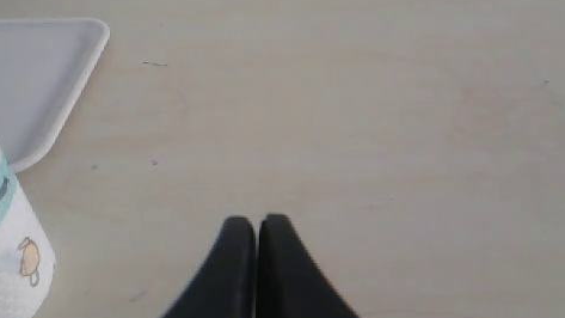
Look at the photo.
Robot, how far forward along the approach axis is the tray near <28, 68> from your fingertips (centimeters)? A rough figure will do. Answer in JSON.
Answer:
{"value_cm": 35}
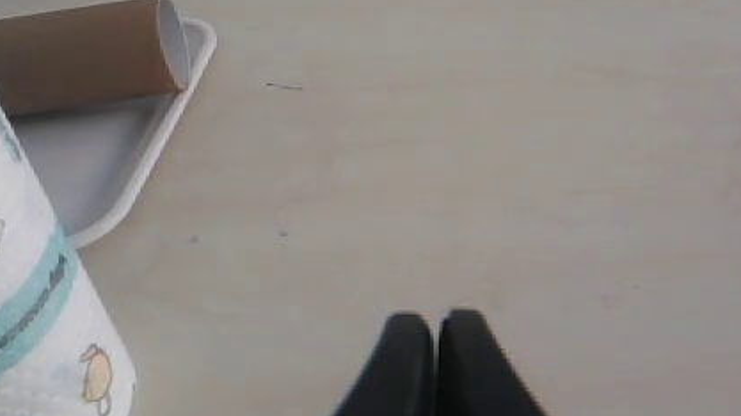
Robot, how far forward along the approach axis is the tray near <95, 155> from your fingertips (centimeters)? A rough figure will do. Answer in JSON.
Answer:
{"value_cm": 30}
